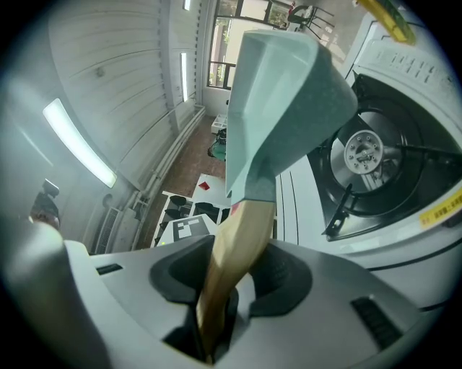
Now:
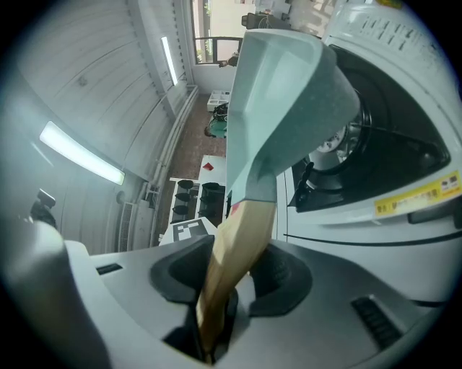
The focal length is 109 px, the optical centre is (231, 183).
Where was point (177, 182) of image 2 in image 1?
[170, 197]
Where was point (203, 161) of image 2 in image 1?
[200, 180]
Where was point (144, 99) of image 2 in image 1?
[152, 108]
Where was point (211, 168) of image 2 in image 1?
[207, 187]
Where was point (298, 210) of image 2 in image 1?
[330, 239]
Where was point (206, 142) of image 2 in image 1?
[205, 161]
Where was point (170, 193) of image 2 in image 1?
[160, 207]
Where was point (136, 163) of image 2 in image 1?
[131, 170]
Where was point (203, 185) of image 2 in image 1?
[196, 204]
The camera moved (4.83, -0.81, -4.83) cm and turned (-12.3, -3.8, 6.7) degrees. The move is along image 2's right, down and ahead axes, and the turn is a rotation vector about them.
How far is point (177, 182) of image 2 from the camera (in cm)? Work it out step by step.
Match in image 1: (170, 197)
Lens distortion: too large to triangulate
Depth ≈ 167.7 cm
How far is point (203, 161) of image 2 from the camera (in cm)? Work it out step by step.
Match in image 1: (200, 180)
Lens distortion: small
With the camera's turn undone = (200, 180) rotated by (12.3, 3.8, -6.7) degrees = (205, 160)
Shift in x = 205 − 203 = 2 px, too small to triangulate
Depth ≈ 190.1 cm
